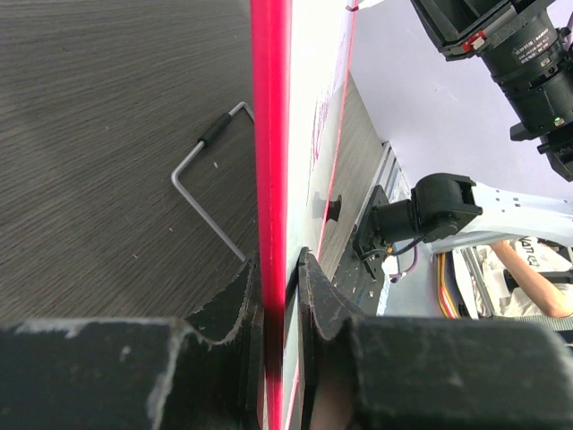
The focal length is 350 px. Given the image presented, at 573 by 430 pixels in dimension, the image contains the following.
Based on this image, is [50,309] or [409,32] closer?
[50,309]

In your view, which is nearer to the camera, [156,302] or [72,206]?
[72,206]

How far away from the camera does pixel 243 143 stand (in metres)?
0.352

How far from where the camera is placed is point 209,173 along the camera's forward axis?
30.0 cm

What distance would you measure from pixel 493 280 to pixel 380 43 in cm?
113.5

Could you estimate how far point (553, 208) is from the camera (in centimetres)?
49.7

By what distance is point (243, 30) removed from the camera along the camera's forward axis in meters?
0.411

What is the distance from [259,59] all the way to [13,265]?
0.173 metres

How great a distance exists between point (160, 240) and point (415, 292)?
1.892ft

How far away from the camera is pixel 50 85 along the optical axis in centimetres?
20.7

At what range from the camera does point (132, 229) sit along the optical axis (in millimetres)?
226

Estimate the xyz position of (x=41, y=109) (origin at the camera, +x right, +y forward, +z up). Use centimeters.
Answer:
(-14.1, 19.9, 6.1)

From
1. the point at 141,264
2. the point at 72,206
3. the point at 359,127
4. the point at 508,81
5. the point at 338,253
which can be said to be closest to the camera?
the point at 72,206

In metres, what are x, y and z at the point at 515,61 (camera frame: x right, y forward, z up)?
(0.206, 0.313, 0.140)

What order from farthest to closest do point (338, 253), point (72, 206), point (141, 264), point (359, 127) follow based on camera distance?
point (359, 127) → point (338, 253) → point (141, 264) → point (72, 206)

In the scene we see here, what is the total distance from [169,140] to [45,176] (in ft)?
0.325

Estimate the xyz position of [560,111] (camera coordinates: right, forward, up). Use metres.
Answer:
(0.256, 0.327, 0.099)

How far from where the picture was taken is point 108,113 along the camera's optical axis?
0.234 m

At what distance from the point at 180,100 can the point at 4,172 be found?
0.149 metres

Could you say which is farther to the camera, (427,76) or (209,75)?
(427,76)

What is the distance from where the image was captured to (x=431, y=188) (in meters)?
0.496

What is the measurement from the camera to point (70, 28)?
8.98 inches

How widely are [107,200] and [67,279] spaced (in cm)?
5.4
